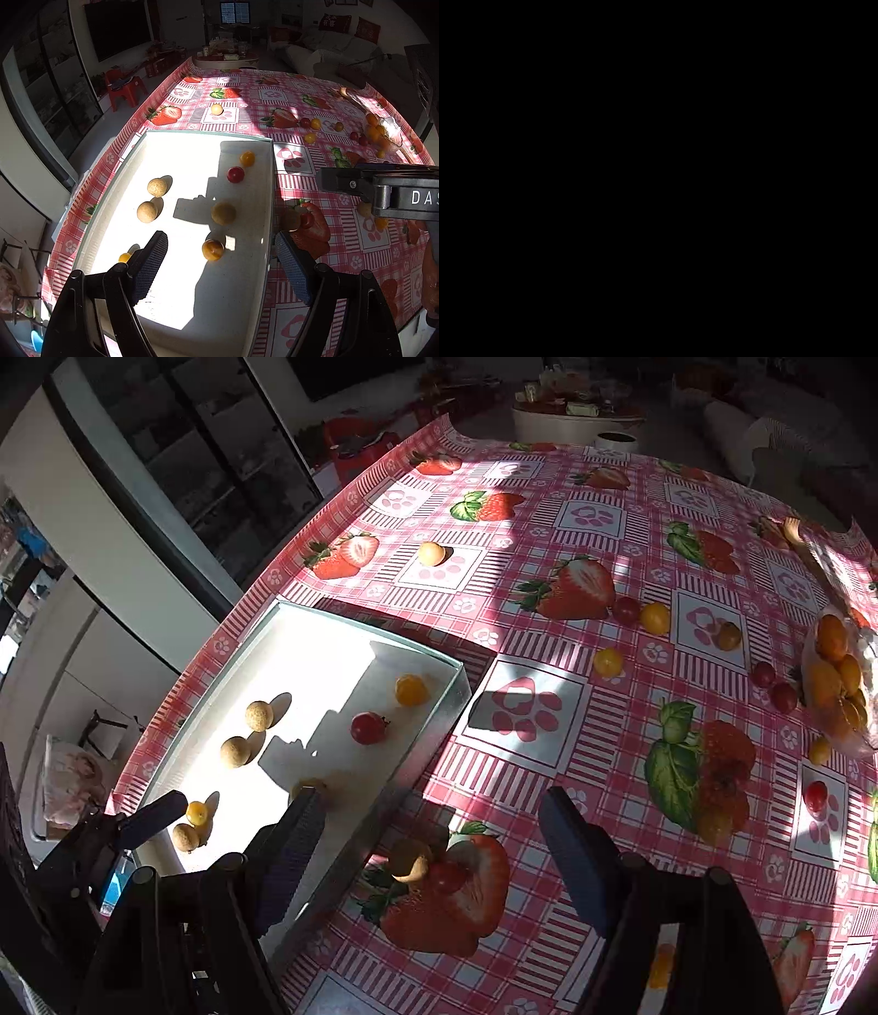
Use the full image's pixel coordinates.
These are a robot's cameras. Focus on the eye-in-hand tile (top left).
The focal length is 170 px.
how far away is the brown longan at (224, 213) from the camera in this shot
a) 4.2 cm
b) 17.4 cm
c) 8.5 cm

b

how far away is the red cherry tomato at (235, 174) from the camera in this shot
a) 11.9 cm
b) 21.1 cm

b

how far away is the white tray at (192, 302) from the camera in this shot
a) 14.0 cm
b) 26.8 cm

a

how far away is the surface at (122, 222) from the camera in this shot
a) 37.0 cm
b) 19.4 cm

b

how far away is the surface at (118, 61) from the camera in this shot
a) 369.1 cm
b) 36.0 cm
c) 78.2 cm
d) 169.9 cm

d

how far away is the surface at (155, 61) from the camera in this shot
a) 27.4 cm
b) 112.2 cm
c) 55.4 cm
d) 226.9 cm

d

